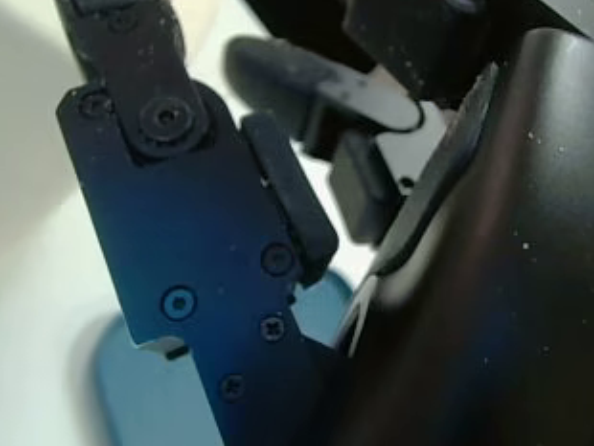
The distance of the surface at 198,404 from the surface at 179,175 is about 11 inches.
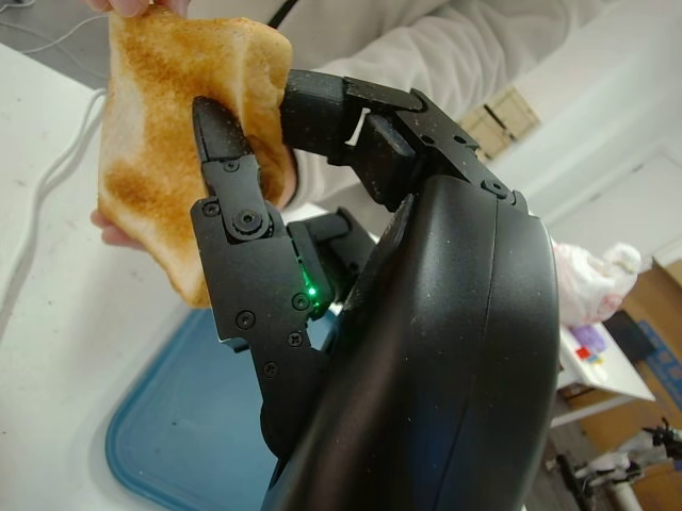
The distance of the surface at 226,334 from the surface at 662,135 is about 178 inches.
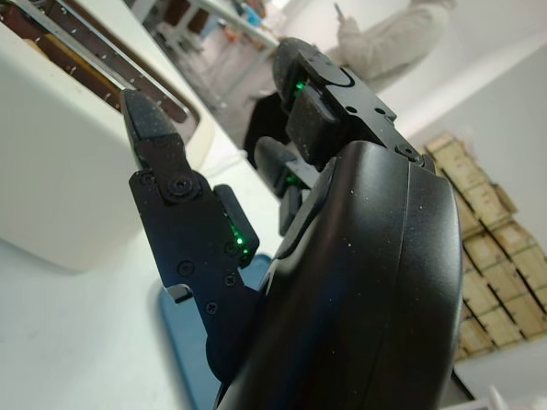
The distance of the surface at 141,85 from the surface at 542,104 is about 124 inches.
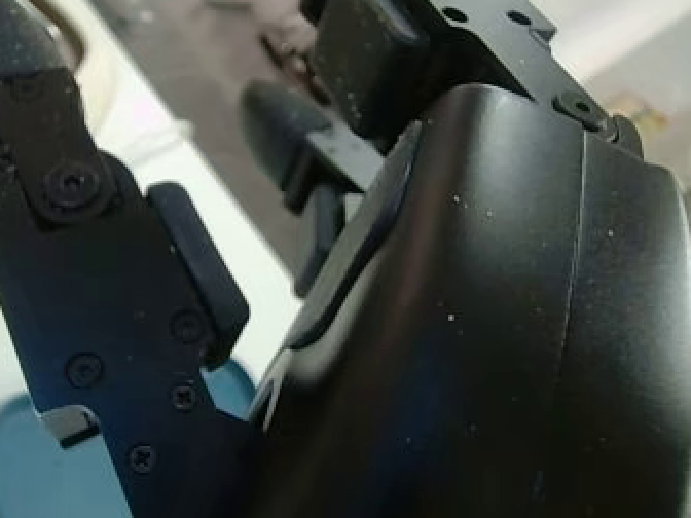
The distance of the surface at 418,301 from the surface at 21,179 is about 2 inches.
